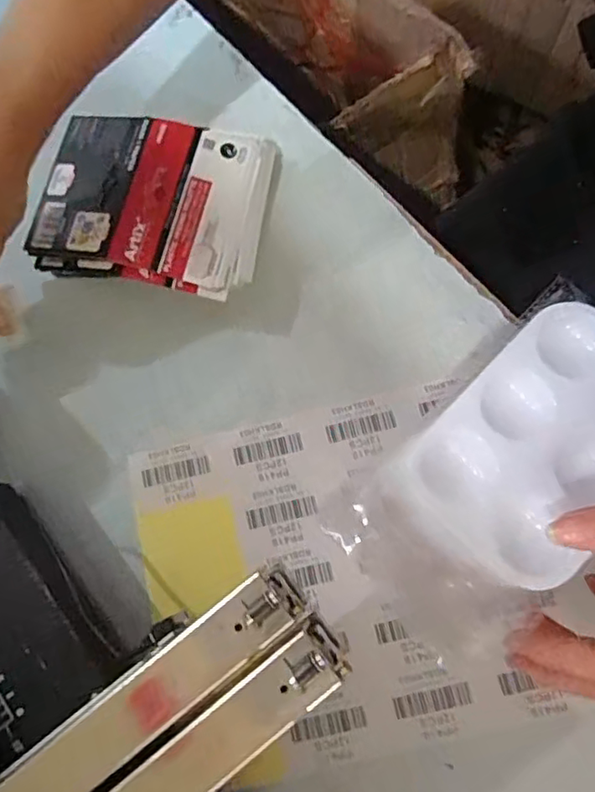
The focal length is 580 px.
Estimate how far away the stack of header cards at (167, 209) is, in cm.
38.0
